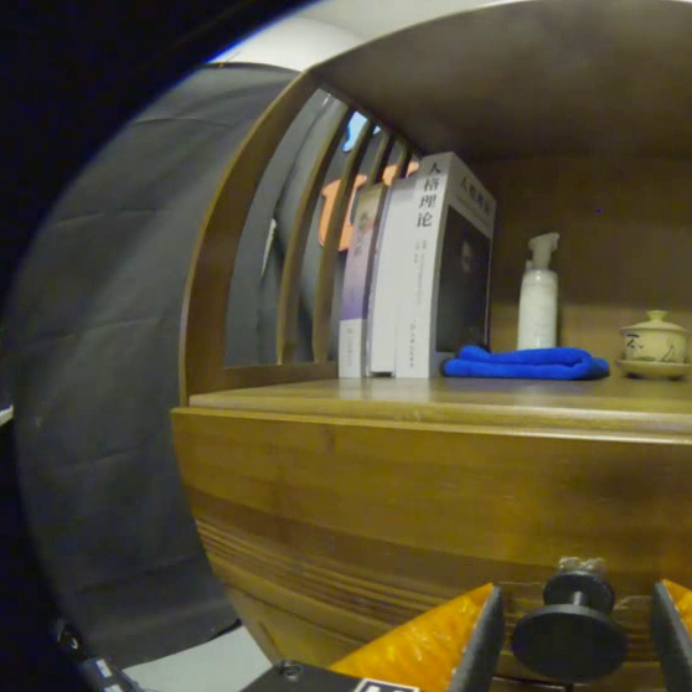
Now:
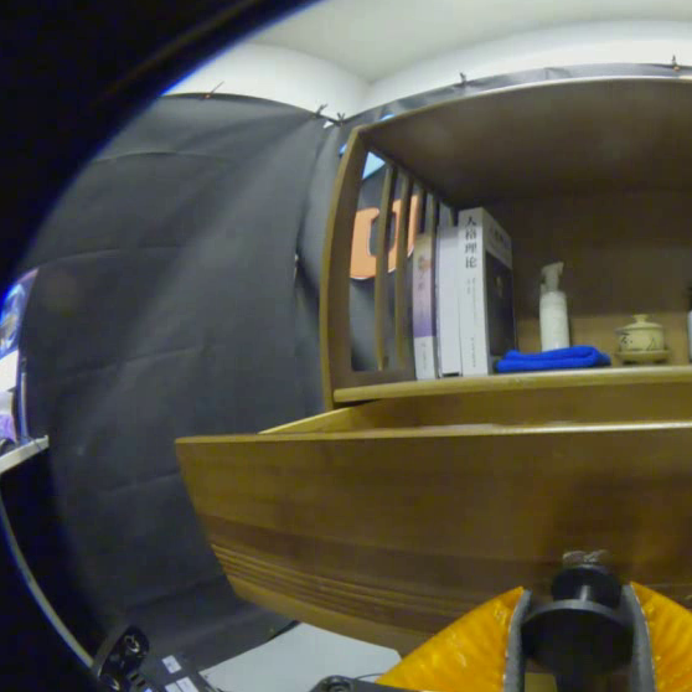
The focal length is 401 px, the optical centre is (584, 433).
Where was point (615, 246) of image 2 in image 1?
[631, 220]
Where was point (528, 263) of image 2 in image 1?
[514, 233]
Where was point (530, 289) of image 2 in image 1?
[512, 266]
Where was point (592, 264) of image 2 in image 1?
[598, 243]
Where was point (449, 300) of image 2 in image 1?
[390, 271]
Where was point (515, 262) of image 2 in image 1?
[497, 231]
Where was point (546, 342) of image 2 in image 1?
[523, 338]
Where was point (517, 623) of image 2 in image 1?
on the gripper
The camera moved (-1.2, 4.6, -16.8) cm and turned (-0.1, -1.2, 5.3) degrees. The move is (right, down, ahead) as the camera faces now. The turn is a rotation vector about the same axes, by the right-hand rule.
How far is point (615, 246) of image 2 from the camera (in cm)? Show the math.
Match in image 1: (631, 220)
Lens distortion: too large to triangulate
Estimated depth ≈ 61.0 cm
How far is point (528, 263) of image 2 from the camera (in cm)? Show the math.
Match in image 1: (514, 233)
Lens distortion: too large to triangulate
Estimated depth ≈ 63.1 cm
